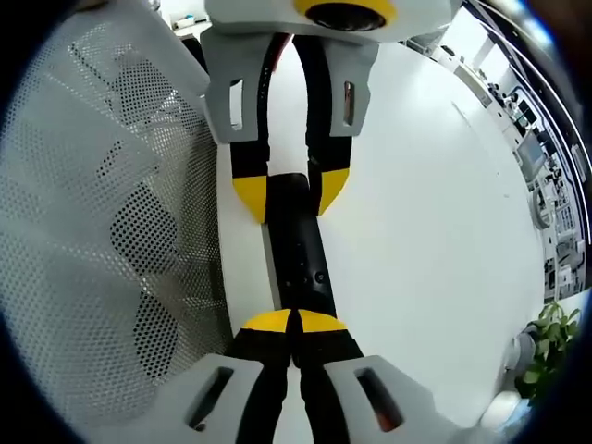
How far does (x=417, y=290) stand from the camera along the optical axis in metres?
0.15

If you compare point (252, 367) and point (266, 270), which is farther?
point (266, 270)

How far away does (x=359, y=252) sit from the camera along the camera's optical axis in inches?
6.14

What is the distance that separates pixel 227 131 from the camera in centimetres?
9.0

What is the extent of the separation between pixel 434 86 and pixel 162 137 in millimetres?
633

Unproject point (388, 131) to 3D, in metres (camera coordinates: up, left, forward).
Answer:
(0.117, -0.122, 0.213)

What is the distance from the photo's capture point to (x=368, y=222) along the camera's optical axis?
16.6 cm

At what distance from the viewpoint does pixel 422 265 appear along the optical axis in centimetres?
16.1

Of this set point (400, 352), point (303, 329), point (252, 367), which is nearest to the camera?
point (252, 367)

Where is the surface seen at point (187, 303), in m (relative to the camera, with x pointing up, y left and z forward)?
(-0.066, 0.085, 0.130)

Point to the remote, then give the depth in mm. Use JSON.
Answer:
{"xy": [298, 250], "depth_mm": 138}

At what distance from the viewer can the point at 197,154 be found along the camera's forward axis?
16.9cm

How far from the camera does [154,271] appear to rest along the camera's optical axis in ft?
0.39

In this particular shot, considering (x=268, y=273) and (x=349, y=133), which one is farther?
(x=268, y=273)

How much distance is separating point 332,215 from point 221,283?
0.363ft

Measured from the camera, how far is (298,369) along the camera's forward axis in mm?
119

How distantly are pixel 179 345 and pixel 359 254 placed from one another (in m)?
0.17

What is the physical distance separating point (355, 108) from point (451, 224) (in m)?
0.20
